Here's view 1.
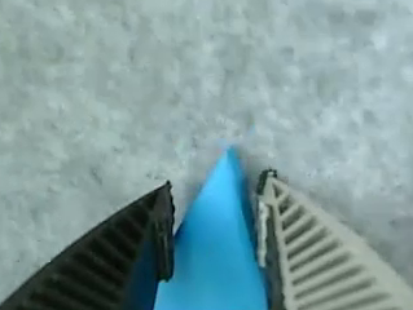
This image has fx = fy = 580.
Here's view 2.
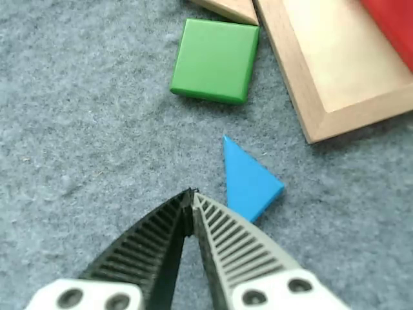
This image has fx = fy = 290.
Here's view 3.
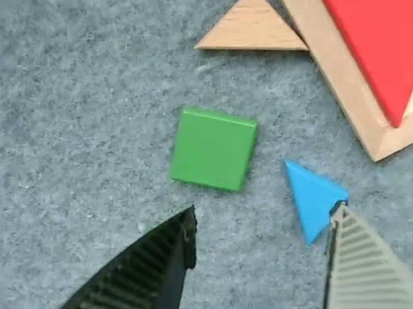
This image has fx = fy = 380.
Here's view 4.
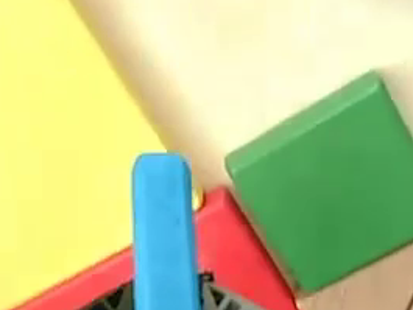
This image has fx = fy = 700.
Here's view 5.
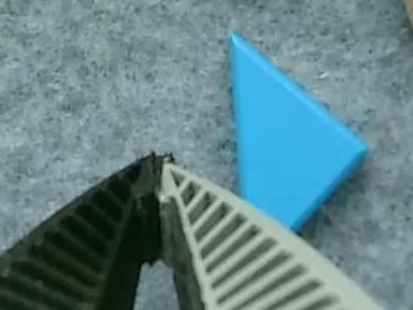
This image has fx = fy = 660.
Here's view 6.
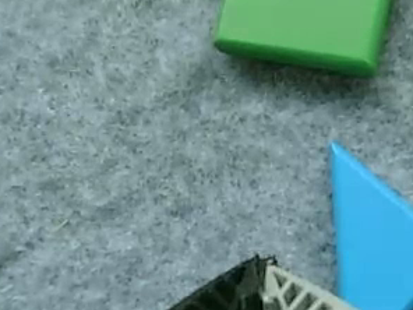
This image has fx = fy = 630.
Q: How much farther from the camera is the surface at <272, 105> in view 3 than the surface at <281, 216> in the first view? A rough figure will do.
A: 7 cm.
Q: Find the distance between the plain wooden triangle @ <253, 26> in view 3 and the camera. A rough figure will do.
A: 16 cm.
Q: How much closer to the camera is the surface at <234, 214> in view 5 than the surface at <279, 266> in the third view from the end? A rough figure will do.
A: 5 cm.
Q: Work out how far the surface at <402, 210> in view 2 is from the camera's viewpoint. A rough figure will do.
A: 12 cm.
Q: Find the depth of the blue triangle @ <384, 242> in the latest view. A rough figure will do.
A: 12 cm.
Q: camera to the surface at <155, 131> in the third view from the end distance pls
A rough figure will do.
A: 14 cm.
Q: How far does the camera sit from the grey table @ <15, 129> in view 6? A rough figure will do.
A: 16 cm.
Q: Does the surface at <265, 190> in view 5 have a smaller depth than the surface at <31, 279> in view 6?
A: Yes.
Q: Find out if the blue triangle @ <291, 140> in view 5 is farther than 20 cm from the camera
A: No.
